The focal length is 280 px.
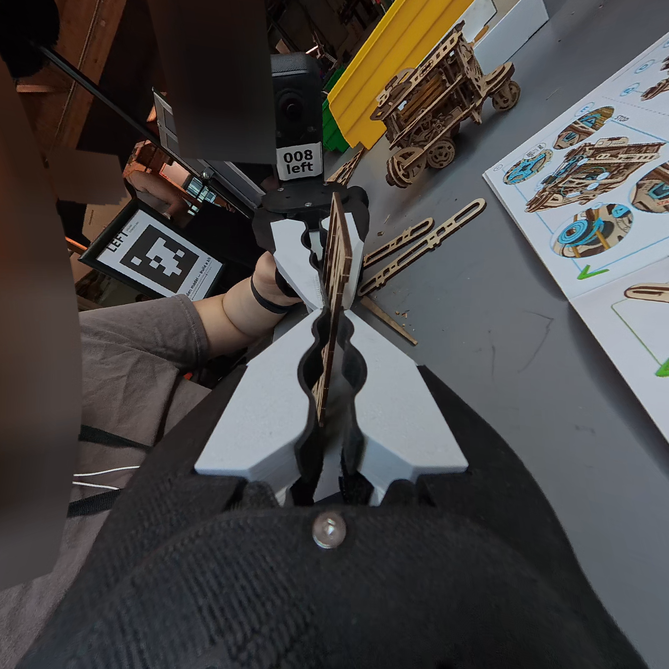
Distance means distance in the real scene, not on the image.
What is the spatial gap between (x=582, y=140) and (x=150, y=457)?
0.266m

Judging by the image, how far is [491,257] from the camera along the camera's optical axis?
0.603 ft

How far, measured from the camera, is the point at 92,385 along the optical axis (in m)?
0.321

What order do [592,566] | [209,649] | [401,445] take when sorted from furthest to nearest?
1. [592,566]
2. [401,445]
3. [209,649]

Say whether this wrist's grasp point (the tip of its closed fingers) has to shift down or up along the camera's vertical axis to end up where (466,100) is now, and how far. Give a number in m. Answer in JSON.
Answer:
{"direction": "up", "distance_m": 0.196}

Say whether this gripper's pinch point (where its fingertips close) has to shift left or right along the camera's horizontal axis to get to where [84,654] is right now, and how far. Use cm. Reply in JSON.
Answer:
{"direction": "left", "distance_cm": 3.2}

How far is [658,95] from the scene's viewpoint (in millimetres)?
147

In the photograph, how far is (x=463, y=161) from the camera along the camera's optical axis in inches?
10.54

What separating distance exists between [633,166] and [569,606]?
0.188m

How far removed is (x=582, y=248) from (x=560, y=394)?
0.238ft

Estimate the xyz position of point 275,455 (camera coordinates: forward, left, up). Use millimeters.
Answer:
(67, 14, -29)

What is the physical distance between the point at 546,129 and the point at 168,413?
463 millimetres

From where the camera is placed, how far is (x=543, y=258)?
147mm

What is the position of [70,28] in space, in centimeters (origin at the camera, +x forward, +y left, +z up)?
(336.7, 316.7, 366.8)

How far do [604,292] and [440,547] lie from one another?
13.5 cm

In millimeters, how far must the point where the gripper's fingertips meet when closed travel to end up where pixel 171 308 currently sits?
370

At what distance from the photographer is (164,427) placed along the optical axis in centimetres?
33.7

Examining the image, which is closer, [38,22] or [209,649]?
[209,649]

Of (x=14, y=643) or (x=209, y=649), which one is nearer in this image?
(x=209, y=649)

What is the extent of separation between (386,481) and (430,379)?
0.034 m

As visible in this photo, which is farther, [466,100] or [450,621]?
[466,100]

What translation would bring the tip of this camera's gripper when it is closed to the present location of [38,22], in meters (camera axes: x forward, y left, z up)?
(1.078, 1.298, 1.355)

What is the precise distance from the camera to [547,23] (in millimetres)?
279

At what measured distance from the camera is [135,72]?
3891 mm

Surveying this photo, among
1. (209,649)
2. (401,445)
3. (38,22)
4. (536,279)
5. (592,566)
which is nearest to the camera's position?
(209,649)

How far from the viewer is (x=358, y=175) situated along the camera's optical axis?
1.662 feet

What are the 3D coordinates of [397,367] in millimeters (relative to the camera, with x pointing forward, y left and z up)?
(94, -21, -11)
